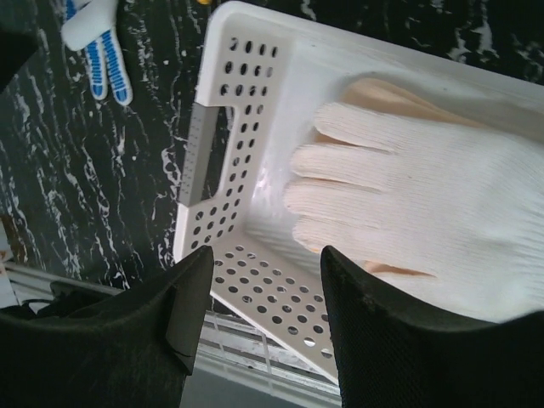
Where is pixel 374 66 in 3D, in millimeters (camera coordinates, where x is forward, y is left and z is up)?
(234, -72, 100)

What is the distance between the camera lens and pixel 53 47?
0.427 meters

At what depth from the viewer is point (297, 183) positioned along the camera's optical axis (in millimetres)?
267

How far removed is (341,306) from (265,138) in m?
0.213

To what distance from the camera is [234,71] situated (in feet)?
0.736

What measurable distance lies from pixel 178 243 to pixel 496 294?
0.758 feet

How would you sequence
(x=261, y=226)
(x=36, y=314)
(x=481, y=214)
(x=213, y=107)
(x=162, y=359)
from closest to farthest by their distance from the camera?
(x=162, y=359) → (x=481, y=214) → (x=213, y=107) → (x=261, y=226) → (x=36, y=314)

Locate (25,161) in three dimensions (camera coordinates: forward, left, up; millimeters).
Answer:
(556, 417, 79)

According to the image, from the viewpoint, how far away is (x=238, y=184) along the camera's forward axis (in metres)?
0.296

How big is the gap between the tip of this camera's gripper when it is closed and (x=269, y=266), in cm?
16.7

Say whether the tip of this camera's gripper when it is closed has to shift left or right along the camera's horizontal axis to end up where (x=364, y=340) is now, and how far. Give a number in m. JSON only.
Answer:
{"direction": "right", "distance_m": 0.024}

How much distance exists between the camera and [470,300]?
22.0 cm

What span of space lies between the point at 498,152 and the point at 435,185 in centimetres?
3.9

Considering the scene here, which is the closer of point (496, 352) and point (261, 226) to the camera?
point (496, 352)

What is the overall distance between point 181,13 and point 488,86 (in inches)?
11.01

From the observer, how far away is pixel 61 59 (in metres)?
0.426

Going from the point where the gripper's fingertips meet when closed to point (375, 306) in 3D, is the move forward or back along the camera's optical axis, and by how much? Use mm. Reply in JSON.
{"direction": "back", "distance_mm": 71}

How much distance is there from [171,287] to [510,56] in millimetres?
232

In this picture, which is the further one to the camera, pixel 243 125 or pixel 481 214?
pixel 243 125

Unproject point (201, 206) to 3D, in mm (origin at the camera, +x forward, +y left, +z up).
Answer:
(269, 58, 1)

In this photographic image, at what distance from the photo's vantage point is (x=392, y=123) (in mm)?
215

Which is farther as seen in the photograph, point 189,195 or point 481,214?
point 189,195

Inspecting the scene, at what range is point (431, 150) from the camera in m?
0.210

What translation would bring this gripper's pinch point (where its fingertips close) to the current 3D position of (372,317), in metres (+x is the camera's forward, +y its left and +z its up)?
(-0.076, -0.024, -0.005)

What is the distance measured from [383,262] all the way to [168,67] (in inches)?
10.96

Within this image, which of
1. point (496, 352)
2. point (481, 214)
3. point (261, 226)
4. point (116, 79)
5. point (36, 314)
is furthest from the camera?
point (36, 314)

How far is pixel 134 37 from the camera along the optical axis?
350 mm
